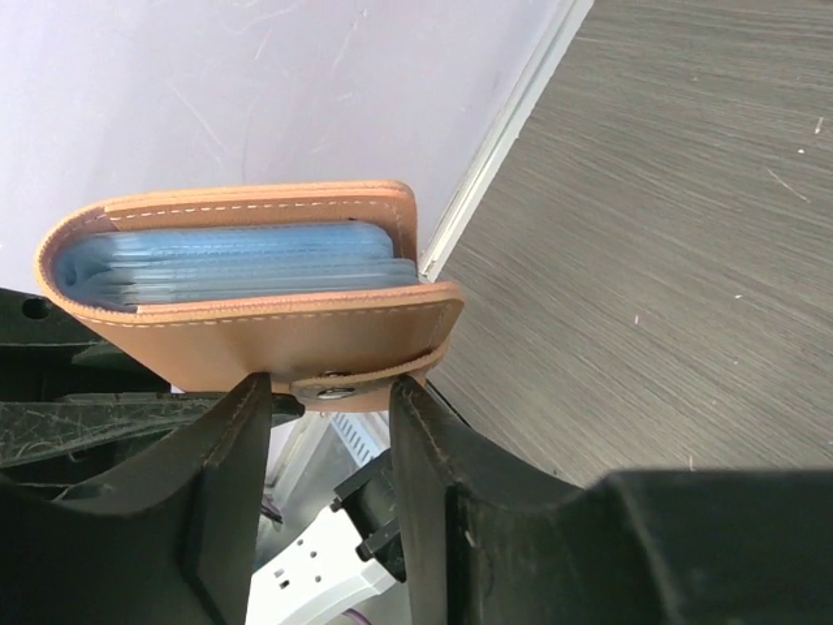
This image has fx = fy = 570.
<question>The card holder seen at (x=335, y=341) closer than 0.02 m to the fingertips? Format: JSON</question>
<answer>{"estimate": false}</answer>
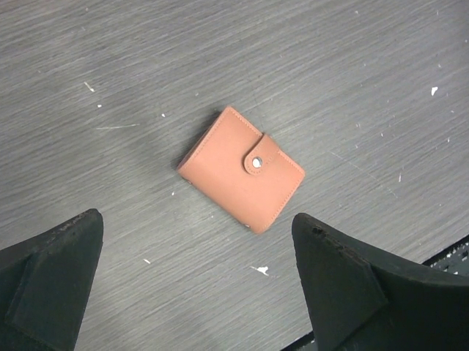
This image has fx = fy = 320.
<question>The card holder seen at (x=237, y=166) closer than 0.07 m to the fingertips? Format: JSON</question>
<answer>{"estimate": false}</answer>
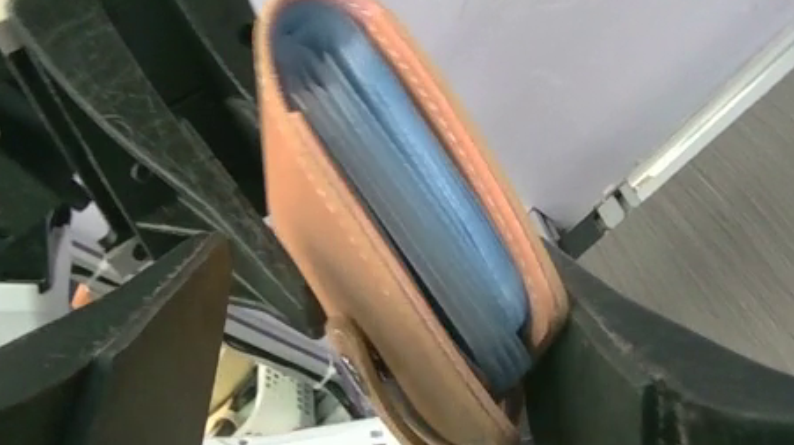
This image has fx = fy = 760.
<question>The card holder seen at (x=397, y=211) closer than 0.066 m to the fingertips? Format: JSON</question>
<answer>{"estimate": true}</answer>
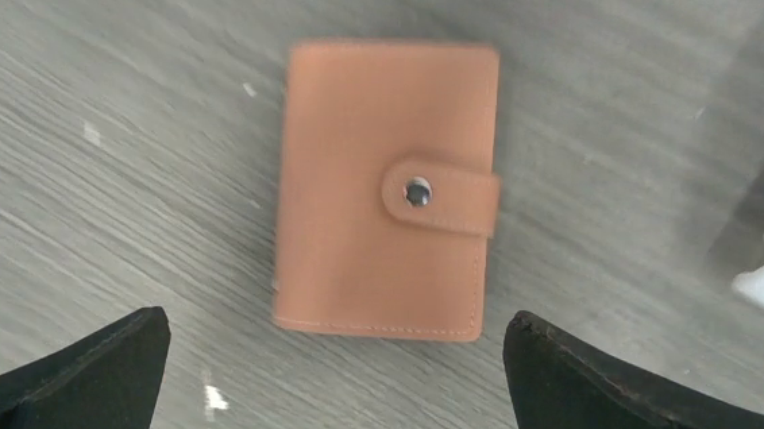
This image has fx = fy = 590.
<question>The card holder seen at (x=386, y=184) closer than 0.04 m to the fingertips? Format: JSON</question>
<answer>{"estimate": false}</answer>
